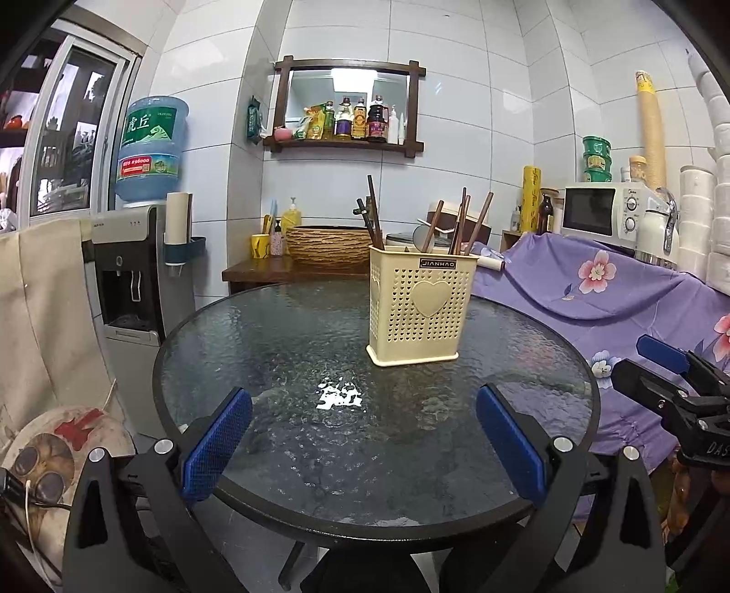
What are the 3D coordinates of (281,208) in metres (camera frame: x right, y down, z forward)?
(-0.415, -0.488, 1.294)

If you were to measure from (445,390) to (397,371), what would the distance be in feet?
0.239

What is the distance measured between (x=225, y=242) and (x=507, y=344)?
97.0 centimetres

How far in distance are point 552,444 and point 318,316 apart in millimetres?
510

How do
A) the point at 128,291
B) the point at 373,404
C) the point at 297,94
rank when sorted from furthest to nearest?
the point at 297,94
the point at 128,291
the point at 373,404

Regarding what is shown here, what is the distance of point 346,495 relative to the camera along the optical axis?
180 mm

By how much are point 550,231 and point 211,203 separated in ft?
4.737

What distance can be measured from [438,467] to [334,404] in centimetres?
13.3

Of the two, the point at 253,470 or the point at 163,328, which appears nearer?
the point at 253,470

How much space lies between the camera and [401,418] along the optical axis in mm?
276

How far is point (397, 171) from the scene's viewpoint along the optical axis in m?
1.267

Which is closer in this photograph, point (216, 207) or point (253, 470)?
point (253, 470)

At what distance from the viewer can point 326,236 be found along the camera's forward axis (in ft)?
3.054

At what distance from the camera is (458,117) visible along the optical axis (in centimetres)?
117.5

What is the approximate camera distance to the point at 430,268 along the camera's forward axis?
0.349m

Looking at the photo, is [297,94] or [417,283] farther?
[297,94]

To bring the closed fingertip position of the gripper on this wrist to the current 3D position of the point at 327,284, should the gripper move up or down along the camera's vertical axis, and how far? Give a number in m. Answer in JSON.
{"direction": "up", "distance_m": 0.098}

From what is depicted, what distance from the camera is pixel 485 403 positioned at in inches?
3.93

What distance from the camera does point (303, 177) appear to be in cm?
125.3

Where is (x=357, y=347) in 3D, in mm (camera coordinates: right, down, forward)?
(-12, 63, 432)

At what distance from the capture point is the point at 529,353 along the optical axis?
430 mm

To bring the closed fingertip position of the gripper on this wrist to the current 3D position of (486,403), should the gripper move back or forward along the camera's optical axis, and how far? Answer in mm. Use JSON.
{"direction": "back", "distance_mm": 32}

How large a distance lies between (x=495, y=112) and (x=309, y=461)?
1.729m

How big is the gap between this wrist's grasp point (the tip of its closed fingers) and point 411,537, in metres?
0.128

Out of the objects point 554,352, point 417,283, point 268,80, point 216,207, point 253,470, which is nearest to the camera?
point 253,470

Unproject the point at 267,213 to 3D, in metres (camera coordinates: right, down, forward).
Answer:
(-0.488, -0.466, 1.291)

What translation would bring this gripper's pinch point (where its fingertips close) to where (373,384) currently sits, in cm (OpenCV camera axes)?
(1.1, 6.2, 20.8)
